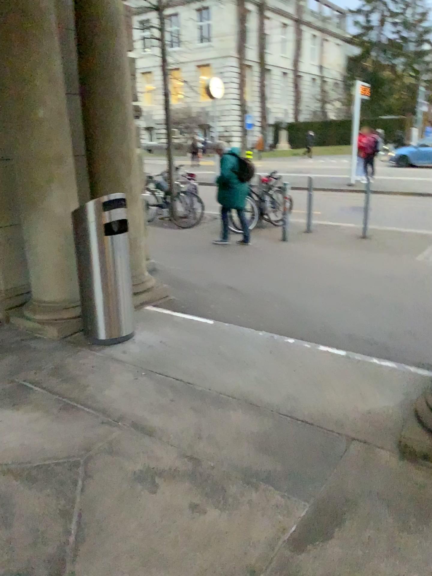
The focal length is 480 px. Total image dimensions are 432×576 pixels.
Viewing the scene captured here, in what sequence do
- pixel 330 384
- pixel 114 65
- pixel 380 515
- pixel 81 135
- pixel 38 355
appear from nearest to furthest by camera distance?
pixel 380 515 < pixel 330 384 < pixel 38 355 < pixel 114 65 < pixel 81 135

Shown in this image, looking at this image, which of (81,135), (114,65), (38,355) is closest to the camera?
(38,355)

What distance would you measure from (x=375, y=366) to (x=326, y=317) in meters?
1.28

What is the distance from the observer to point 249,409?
8.23 ft

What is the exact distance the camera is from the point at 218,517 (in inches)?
70.8

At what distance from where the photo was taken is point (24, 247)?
11.8 ft

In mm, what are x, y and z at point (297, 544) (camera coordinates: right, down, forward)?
(288, 924, 1679)

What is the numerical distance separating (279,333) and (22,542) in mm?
2577

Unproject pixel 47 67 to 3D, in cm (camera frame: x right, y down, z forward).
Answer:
(-112, -143, 319)

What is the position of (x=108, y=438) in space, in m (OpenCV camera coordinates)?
(-0.51, 0.75, 2.29)

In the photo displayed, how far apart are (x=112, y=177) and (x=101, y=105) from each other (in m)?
0.55

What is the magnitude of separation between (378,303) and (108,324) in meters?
2.58

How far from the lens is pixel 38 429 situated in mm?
2379

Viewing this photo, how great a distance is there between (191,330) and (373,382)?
1.38 metres

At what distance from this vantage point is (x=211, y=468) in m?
2.06

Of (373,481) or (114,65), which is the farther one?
(114,65)

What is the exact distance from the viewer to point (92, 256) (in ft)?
10.6

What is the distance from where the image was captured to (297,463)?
207 cm

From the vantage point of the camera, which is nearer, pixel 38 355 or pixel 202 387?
pixel 202 387

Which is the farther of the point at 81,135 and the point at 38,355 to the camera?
the point at 81,135

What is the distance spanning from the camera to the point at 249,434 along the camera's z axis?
7.53 feet

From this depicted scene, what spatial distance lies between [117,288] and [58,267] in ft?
1.61

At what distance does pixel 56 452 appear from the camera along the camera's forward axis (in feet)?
7.22
